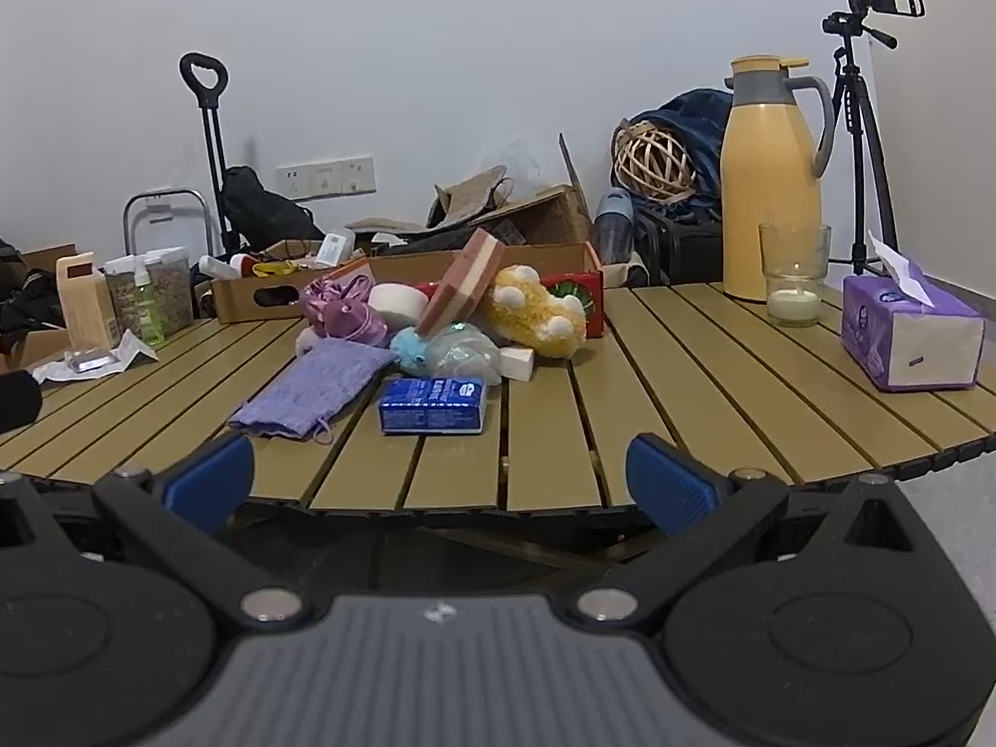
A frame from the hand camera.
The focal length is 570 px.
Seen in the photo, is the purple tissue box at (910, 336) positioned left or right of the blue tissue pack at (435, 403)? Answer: right
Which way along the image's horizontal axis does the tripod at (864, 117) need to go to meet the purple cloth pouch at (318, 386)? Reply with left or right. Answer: left
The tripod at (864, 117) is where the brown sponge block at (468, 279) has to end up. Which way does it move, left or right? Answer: right
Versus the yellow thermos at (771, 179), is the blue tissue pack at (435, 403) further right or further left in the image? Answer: left
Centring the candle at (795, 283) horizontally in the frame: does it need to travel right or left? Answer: left
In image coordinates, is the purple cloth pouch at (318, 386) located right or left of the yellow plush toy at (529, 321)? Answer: left
